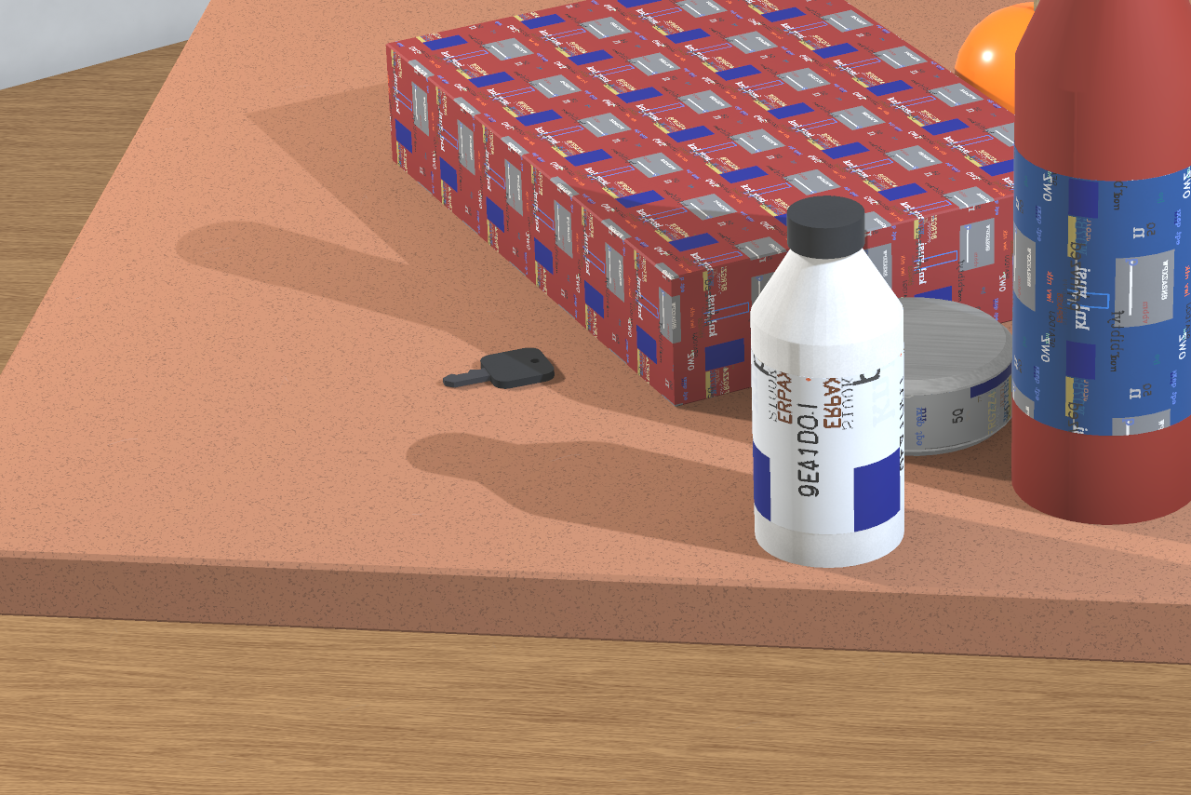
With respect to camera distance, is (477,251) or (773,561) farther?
(477,251)

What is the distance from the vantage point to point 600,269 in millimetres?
1982

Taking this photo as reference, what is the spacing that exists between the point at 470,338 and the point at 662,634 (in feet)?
0.77

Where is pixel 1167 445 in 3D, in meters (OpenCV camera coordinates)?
(0.226, 0.019, 1.832)

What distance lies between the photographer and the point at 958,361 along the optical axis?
1.90 meters

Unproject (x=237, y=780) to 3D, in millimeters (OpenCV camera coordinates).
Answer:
(-269, 288, 3486)

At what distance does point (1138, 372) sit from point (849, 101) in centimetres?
30.6

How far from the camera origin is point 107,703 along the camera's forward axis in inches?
141.50

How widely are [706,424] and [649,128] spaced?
0.18 metres

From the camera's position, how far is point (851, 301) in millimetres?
1776

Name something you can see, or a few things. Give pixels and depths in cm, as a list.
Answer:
- key [507, 370]: 197.3 cm
- box [702, 163]: 201.9 cm

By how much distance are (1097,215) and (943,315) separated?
166mm

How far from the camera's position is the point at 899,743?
3502 mm

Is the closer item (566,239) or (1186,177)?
(1186,177)

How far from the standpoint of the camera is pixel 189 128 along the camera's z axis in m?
2.22

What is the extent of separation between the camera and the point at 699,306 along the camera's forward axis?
1.93 metres

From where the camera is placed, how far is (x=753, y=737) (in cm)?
351.7

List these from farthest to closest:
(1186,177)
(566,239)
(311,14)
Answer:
(311,14) > (566,239) > (1186,177)
